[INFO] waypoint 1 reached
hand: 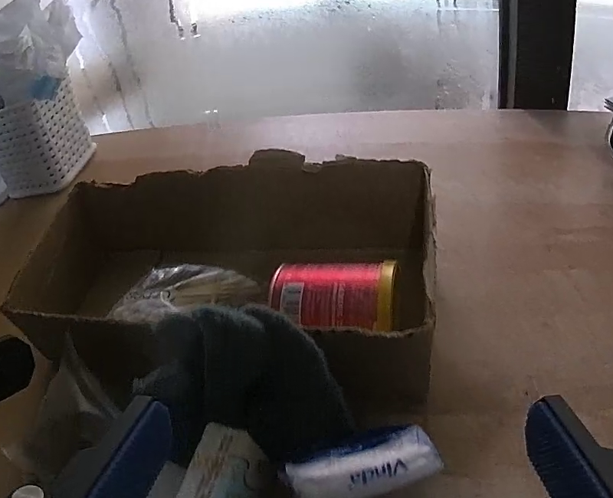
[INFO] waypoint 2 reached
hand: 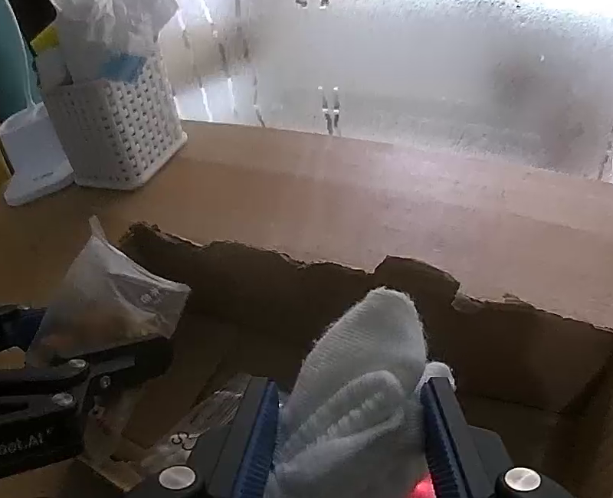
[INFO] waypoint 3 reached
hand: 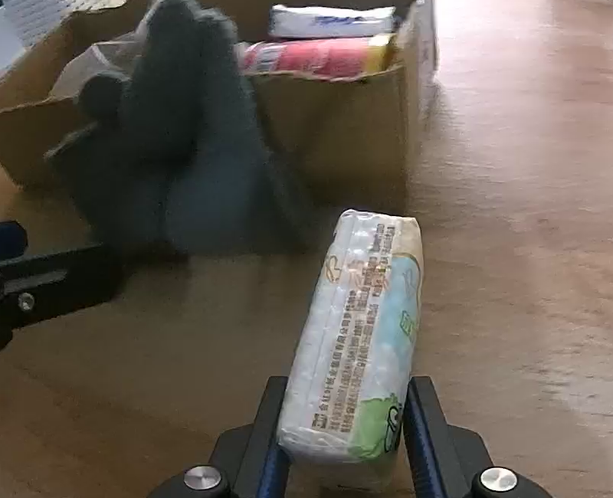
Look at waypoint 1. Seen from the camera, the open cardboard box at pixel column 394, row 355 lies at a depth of 19.9 centimeters.
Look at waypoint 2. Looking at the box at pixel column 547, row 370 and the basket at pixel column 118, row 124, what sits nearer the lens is the box.
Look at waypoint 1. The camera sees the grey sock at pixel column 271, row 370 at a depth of 19.6 centimeters.
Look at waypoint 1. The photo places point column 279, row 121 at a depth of 49.4 centimeters.
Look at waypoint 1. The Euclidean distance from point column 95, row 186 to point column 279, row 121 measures 23.3 centimeters.
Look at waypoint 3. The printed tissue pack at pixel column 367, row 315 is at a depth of 10.2 centimeters.
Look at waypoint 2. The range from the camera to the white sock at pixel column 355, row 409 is 9.7 centimeters.
